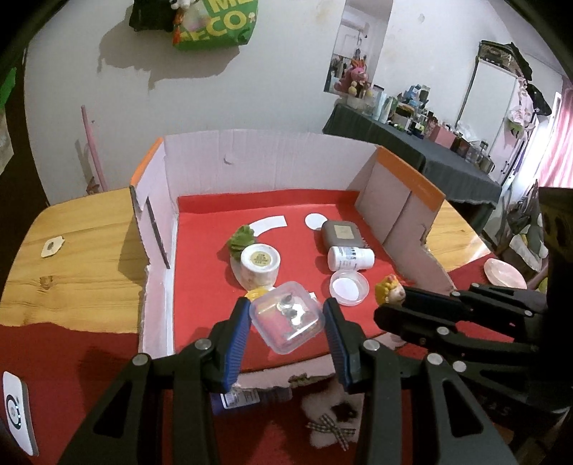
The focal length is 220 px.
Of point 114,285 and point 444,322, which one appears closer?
point 444,322

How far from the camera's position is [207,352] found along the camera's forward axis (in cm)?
7.2

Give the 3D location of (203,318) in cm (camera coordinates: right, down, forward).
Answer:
(-7.3, 6.1, 17.4)

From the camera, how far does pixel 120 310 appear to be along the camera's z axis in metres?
0.164

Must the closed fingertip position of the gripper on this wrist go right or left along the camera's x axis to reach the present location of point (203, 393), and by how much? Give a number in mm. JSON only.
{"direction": "left", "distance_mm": 25}

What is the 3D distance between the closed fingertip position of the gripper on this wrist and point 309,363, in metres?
0.060

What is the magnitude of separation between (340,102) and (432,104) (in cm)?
72.5

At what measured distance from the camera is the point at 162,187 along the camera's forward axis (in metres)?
0.197

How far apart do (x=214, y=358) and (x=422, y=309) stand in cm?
12.7

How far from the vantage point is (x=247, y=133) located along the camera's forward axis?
0.713ft

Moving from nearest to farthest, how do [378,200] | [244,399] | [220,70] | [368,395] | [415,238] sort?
[368,395], [244,399], [415,238], [378,200], [220,70]

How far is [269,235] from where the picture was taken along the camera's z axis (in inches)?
10.28

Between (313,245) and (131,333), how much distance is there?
22.0 cm

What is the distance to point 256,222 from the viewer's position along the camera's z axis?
0.892 feet

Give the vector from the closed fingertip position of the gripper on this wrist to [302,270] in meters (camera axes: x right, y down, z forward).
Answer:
(0.016, -0.010, 0.101)

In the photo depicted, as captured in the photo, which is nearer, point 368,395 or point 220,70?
point 368,395

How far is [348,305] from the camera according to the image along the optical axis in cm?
20.4

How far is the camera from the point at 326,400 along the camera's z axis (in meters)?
0.134

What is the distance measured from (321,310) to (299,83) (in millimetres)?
1167

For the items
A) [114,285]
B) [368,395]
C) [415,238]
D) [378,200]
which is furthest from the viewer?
[378,200]

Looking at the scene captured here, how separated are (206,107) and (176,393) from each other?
44.54 inches

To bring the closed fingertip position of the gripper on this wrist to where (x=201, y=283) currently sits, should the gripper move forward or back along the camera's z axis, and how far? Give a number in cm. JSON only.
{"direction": "forward", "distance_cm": 7.0}

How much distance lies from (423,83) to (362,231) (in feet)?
4.899

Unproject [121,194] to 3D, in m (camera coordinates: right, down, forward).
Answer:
(-0.279, -0.091, 0.284)

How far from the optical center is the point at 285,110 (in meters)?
0.986

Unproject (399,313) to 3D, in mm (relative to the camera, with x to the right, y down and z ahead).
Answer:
(67, 39, 115)

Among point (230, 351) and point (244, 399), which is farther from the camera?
point (244, 399)
